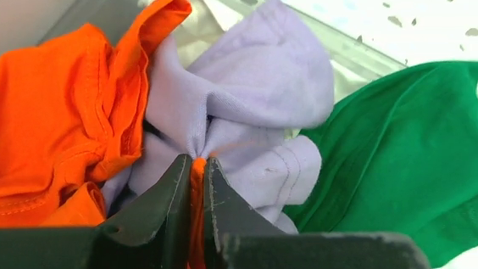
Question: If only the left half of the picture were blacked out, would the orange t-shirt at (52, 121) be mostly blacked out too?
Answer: yes

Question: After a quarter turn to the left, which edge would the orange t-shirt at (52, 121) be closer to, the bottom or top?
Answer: bottom

